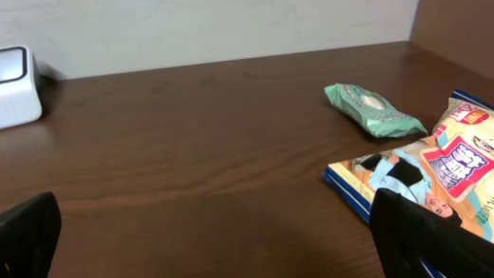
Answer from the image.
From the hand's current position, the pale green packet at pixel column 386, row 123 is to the right.
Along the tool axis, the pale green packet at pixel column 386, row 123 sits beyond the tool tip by ten inches.
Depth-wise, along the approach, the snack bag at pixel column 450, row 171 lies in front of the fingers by seven inches.
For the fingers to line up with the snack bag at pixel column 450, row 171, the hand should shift nine inches right.
